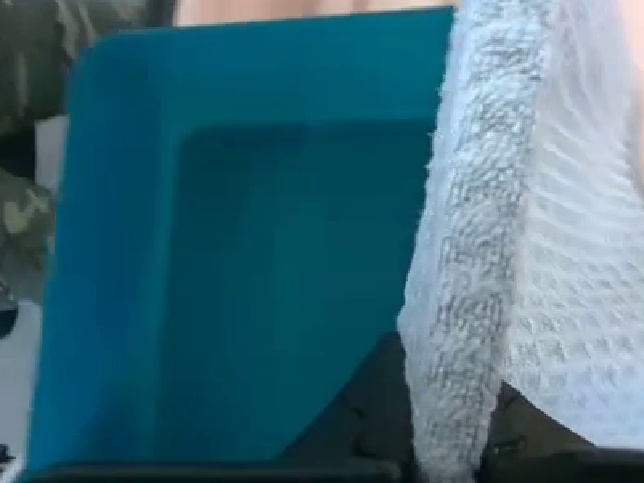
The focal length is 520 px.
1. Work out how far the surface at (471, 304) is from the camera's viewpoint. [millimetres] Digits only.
73
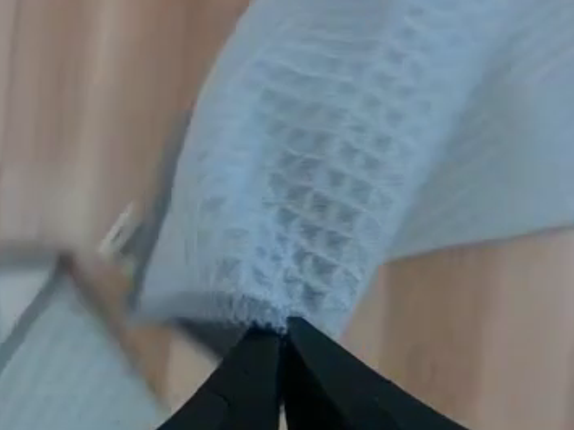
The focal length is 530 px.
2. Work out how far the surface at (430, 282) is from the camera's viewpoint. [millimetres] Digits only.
229
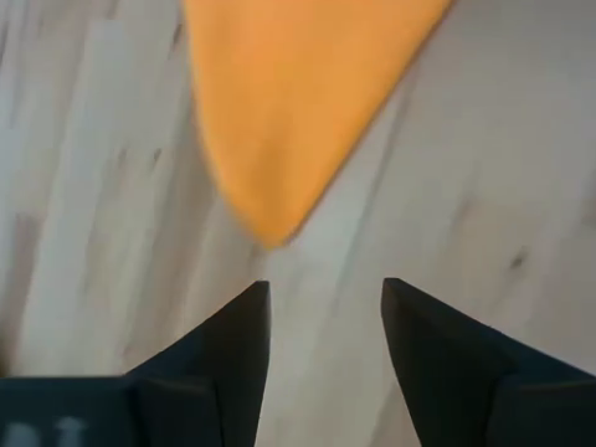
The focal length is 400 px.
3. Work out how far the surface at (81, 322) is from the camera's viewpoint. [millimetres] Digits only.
279
